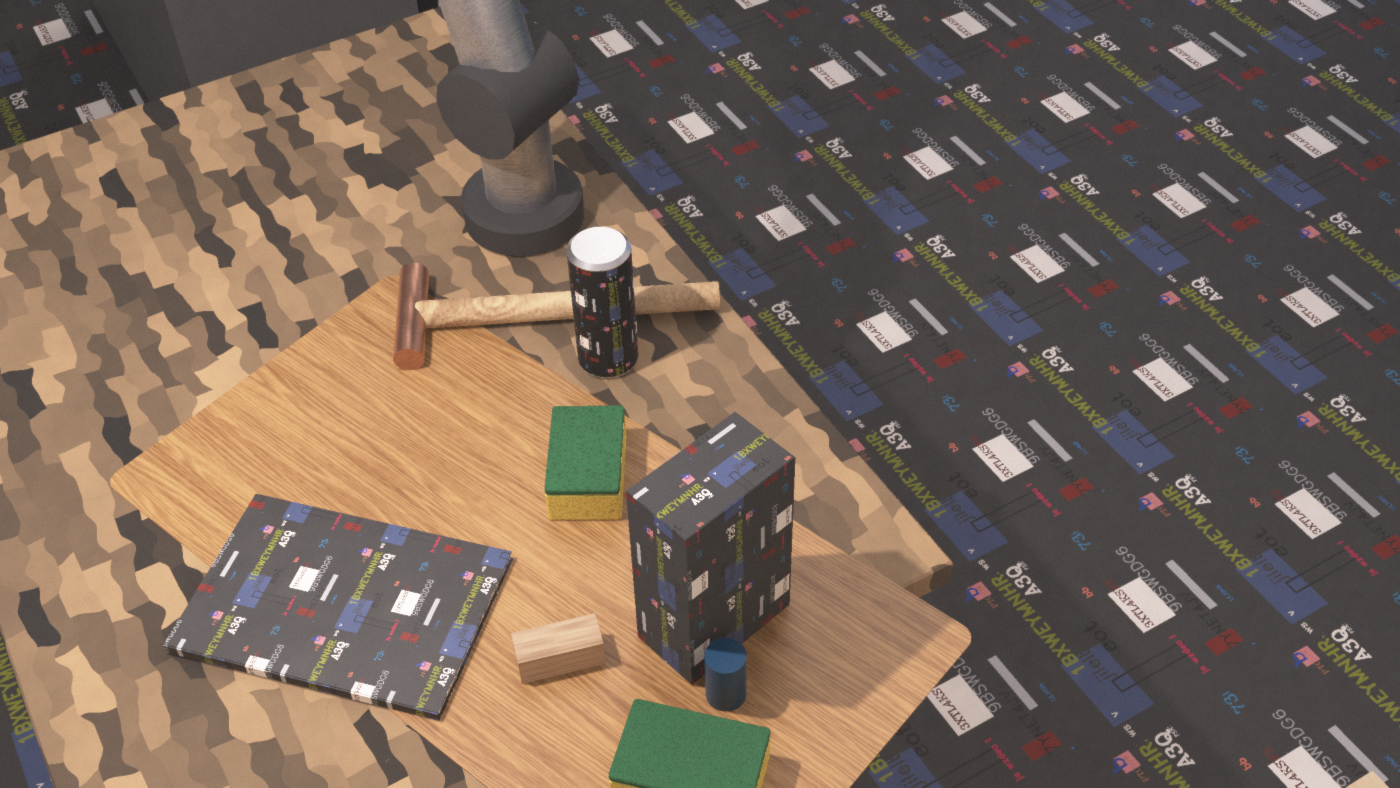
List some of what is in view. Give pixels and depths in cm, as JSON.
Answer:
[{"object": "sponge", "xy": [586, 463], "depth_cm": 126.8}, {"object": "cylinder", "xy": [725, 674], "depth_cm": 112.1}]

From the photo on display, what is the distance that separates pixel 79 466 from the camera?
1.329 m

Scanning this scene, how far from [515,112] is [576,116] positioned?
4.138 feet

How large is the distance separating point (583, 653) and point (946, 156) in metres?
1.546

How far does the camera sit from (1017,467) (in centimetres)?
209.1

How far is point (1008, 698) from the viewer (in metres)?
1.854

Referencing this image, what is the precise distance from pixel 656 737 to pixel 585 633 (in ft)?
0.354

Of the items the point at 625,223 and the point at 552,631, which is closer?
the point at 552,631

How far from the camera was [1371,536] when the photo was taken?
6.575ft

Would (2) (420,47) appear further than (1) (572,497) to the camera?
Yes

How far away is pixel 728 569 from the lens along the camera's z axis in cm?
111.2

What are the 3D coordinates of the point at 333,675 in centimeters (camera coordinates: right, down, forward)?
(-26.9, 20.6, 117.2)

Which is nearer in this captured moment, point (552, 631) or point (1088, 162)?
point (552, 631)

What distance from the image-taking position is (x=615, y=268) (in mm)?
1292

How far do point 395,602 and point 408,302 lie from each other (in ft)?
1.026

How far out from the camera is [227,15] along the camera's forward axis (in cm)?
208.3

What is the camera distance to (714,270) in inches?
92.81

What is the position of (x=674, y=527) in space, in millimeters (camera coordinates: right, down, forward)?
(-17, 88, 1051)
